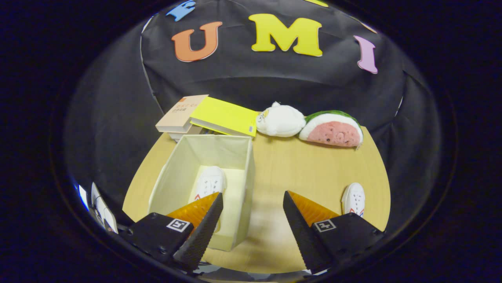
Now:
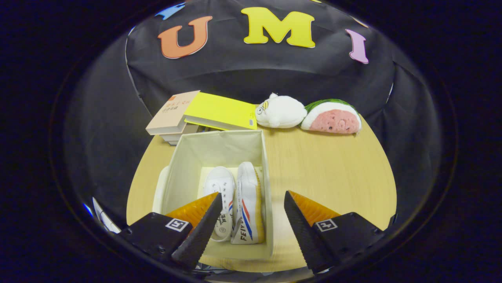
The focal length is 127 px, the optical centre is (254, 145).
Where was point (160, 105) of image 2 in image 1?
[171, 105]
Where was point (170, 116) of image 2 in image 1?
[178, 116]
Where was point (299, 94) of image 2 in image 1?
[303, 104]
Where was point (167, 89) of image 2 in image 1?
[179, 91]
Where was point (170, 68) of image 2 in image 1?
[183, 71]
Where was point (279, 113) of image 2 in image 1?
[277, 122]
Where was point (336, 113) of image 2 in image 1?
[334, 125]
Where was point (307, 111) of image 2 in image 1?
[306, 122]
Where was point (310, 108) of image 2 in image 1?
[309, 118]
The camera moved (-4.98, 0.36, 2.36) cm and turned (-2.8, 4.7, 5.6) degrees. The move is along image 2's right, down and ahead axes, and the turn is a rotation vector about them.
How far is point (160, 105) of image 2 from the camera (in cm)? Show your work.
Match in image 1: (171, 105)
Lens distortion: too large to triangulate
Depth by eye: about 61.6 cm
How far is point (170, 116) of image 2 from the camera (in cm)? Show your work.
Match in image 1: (178, 116)
Lens distortion: too large to triangulate
Depth by eye: about 37.0 cm
